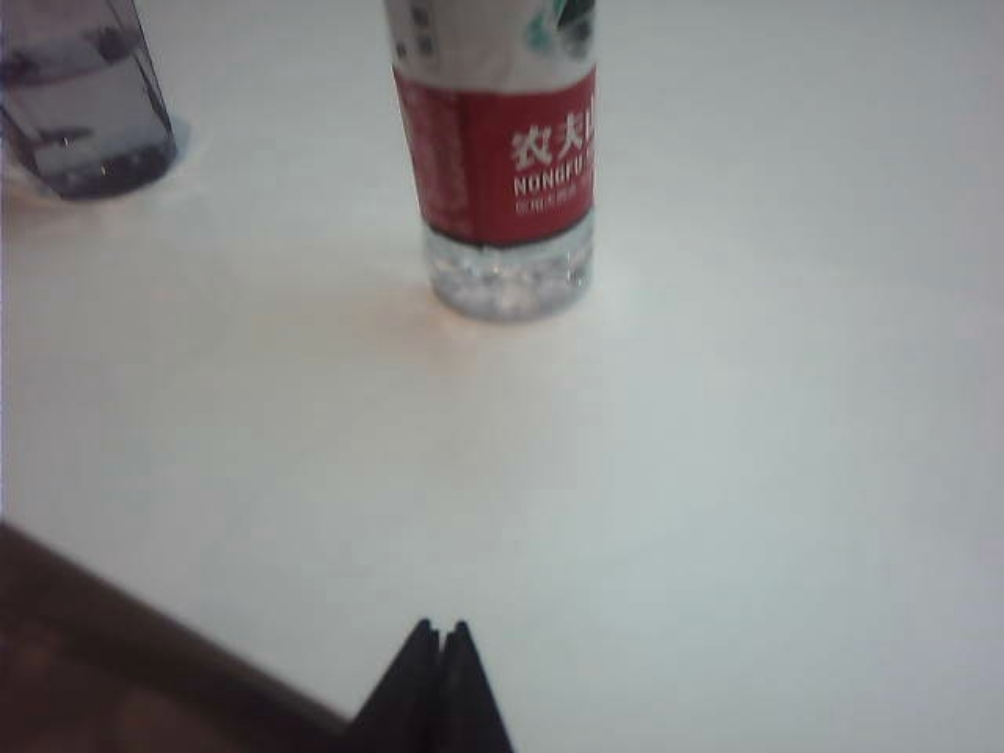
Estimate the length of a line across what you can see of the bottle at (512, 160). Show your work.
True size ≈ 5.6 cm
Edge pixels: (413, 160), (593, 160)
Size in pixels = 593 − 413 = 180 px
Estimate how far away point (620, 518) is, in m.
0.20
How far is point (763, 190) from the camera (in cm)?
30.7
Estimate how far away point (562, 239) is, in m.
0.23
